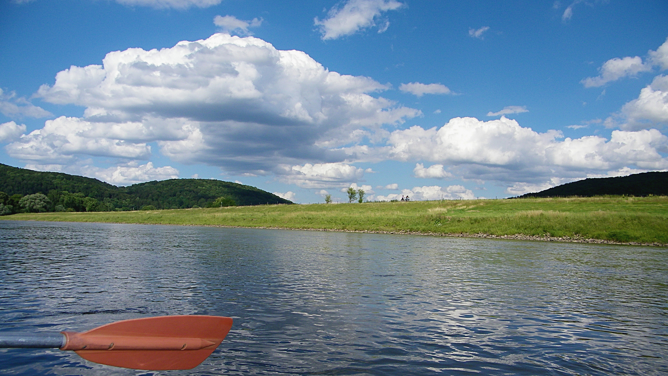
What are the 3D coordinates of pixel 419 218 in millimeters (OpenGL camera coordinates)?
(16283, -5761, -75062)

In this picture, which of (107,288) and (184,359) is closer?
(184,359)

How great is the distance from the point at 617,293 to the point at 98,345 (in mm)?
20526

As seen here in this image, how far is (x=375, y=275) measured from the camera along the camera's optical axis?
2222cm

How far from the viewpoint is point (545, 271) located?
24.7 meters

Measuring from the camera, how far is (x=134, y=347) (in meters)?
6.96

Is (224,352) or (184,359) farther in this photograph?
(224,352)

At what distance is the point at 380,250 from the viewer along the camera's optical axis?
124 ft

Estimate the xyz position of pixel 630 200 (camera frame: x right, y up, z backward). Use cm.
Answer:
(5715, -231, -7556)

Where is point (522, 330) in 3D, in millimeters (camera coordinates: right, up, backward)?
(5784, -4385, -12039)

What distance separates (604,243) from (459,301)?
146 ft

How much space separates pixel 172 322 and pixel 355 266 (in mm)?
18978

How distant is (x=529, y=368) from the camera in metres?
9.03

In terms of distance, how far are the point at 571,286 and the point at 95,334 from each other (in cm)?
2070

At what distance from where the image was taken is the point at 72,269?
2239cm

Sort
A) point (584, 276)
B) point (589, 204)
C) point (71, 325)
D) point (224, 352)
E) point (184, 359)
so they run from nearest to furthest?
point (184, 359)
point (224, 352)
point (71, 325)
point (584, 276)
point (589, 204)

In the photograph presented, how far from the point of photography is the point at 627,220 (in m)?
53.5

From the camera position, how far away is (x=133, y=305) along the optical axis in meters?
14.1

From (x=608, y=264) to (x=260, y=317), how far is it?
88.8 feet

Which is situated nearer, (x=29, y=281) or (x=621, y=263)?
(x=29, y=281)

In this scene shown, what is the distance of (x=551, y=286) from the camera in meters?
19.6

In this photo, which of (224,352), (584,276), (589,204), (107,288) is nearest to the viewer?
(224,352)

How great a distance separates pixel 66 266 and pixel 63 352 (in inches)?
647
